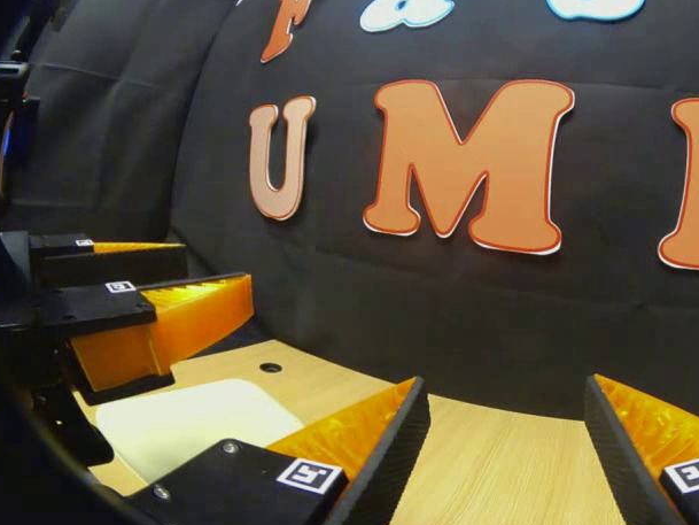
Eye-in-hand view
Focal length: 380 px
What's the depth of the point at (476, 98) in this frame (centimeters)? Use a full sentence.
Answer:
In this image, the depth of the point at (476, 98) is roughly 50.4 centimeters.
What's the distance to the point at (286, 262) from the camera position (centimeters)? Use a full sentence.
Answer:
The depth of the point at (286, 262) is 86.1 centimeters.
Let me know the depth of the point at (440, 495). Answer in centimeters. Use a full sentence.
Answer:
Relative to the camera, the point at (440, 495) sits at a depth of 42.2 centimeters.
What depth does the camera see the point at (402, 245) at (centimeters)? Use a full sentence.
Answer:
The estimated depth of the point at (402, 245) from the camera is 64.6 centimeters.
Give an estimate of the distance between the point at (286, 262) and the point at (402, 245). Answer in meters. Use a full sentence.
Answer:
Measured point to point, the point at (286, 262) and the point at (402, 245) are 0.327 meters apart.
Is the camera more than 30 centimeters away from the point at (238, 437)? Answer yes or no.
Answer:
Yes
